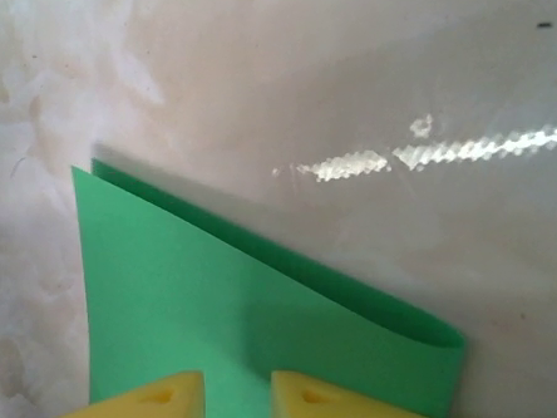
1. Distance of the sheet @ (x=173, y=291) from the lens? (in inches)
4.4 inches.
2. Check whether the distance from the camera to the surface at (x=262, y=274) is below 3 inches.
No.
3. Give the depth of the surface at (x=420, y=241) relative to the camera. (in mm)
77 millimetres.
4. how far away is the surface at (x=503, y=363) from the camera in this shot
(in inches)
2.9 inches.
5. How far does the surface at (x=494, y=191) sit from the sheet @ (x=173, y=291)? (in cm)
7.2 centimetres.
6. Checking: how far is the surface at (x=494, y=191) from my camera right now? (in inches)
2.7 inches.
